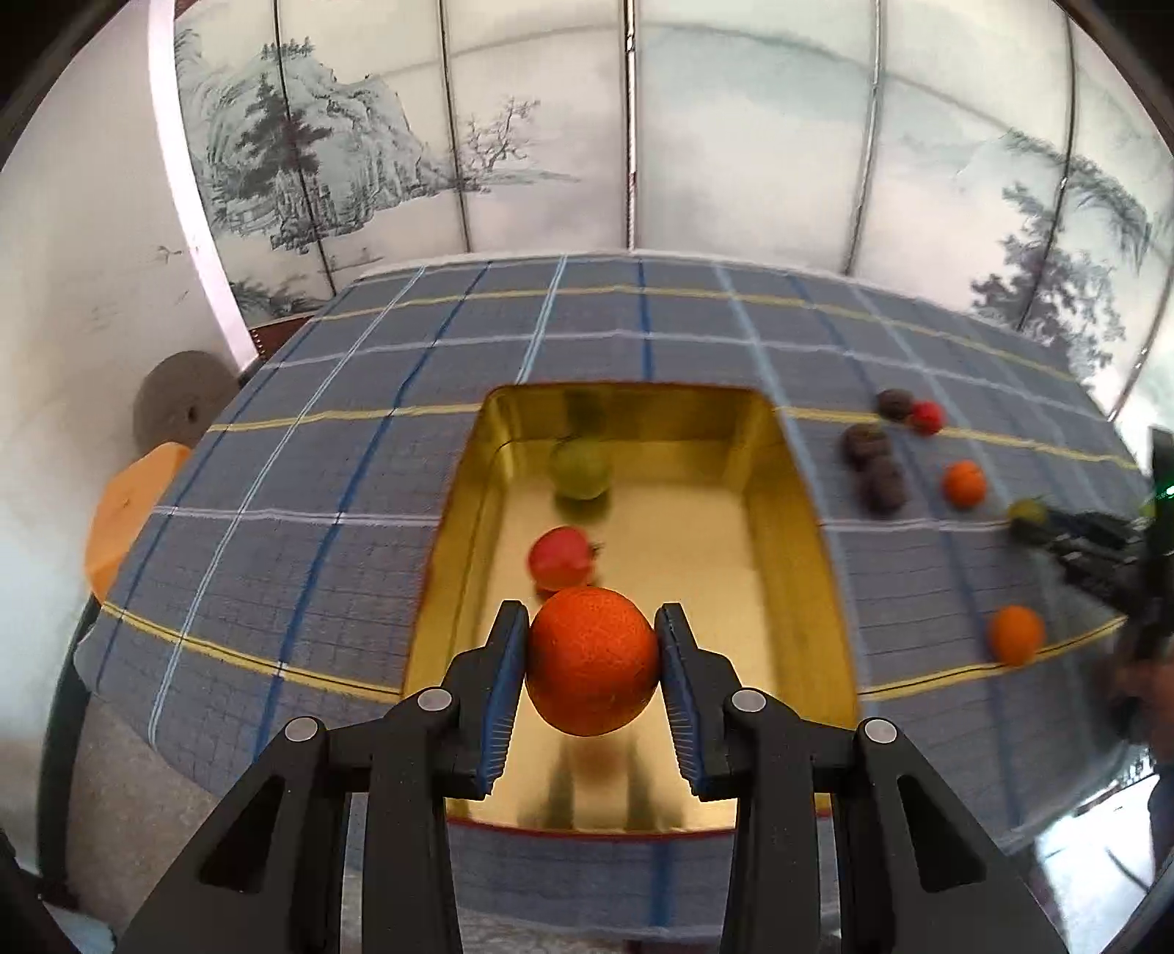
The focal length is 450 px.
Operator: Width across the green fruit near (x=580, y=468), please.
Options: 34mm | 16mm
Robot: 34mm
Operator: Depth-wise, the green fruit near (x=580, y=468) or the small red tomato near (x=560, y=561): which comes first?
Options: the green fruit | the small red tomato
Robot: the small red tomato
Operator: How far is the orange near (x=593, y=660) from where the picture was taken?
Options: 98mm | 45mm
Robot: 98mm
